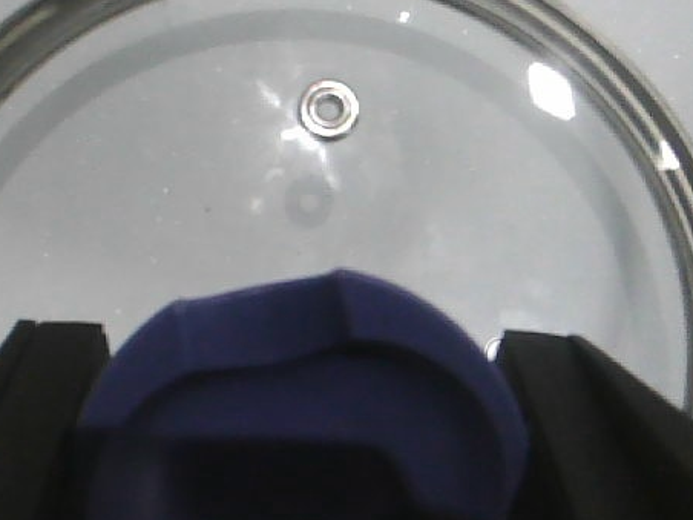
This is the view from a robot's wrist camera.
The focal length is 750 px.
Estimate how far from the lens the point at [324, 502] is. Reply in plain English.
Measured from the camera, the point at [324, 502] is 84 mm away.

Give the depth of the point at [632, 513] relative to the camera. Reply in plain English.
The distance from the camera to the point at [632, 513] comes out to 83 mm.

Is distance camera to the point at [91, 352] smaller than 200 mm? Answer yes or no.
yes

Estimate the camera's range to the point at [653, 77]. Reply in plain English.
The distance from the camera to the point at [653, 77] is 161 mm.

